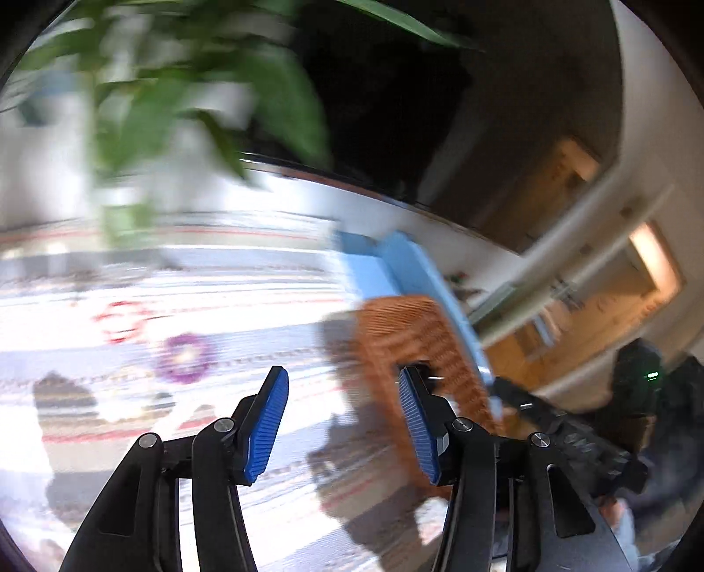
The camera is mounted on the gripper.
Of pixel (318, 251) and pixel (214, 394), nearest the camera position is pixel (214, 394).
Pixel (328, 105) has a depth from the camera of 18.2 cm.
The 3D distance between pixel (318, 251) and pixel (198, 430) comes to 32.7 cm.
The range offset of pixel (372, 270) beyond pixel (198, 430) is 30.5 cm.
